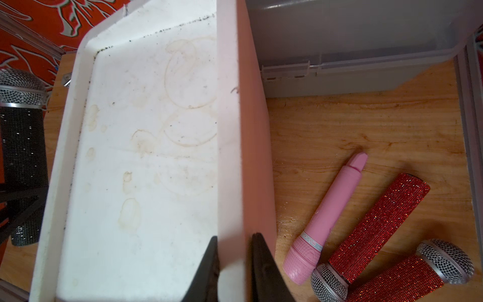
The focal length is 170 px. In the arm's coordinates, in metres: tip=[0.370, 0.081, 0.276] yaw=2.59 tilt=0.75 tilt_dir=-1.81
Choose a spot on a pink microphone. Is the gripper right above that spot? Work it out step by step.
Pink microphone: pixel (306, 249)
Spot straight below the gripper: (239, 244)
Error right in the picture ≈ 0.053 m
Error up in the picture ≈ -0.057 m
Picture right, in the arm's axes = (cos(yaw), sin(yaw)) = (cos(2.59), sin(2.59)) = (-0.852, 0.524)
Picture up, in the arm's axes = (-sin(yaw), cos(yaw)) = (-0.524, -0.852)
Move = error right × picture right + error up × picture up = 0.053 × (-0.852, 0.524) + (-0.057) × (-0.524, -0.852) = (-0.015, 0.076) m
New position = tip + move = (0.370, 0.081) + (-0.015, 0.076) = (0.355, 0.157) m
Distance to move = √((-0.015)² + 0.076²) = 0.077 m
Lined up (within 0.02 m)? 0.077 ≥ 0.02, so no
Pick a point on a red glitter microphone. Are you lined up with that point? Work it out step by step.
Red glitter microphone: pixel (400, 282)
Spot straight below the gripper: (239, 244)
Error right in the picture ≈ 0.180 m
Error up in the picture ≈ -0.091 m
Picture right, in the arm's axes = (cos(yaw), sin(yaw)) = (cos(2.59), sin(2.59)) = (-0.852, 0.524)
Picture up, in the arm's axes = (-sin(yaw), cos(yaw)) = (-0.524, -0.852)
Move = error right × picture right + error up × picture up = 0.180 × (-0.852, 0.524) + (-0.091) × (-0.524, -0.852) = (-0.106, 0.172) m
New position = tip + move = (0.370, 0.081) + (-0.106, 0.172) = (0.264, 0.253) m
Distance to move = √((-0.106)² + 0.172²) = 0.202 m
Lined up (within 0.02 m)? 0.202 ≥ 0.02, so no
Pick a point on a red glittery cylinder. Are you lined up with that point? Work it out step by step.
Red glittery cylinder: pixel (408, 189)
Spot straight below the gripper: (239, 244)
Error right in the picture ≈ 0.209 m
Error up in the picture ≈ 0.033 m
Picture right, in the arm's axes = (cos(yaw), sin(yaw)) = (cos(2.59), sin(2.59)) = (-0.852, 0.524)
Picture up, in the arm's axes = (-sin(yaw), cos(yaw)) = (-0.524, -0.852)
Move = error right × picture right + error up × picture up = 0.209 × (-0.852, 0.524) + 0.033 × (-0.524, -0.852) = (-0.195, 0.081) m
New position = tip + move = (0.370, 0.081) + (-0.195, 0.081) = (0.175, 0.162) m
Distance to move = √((-0.195)² + 0.081²) = 0.211 m
Lined up (within 0.02 m)? 0.211 ≥ 0.02, so no
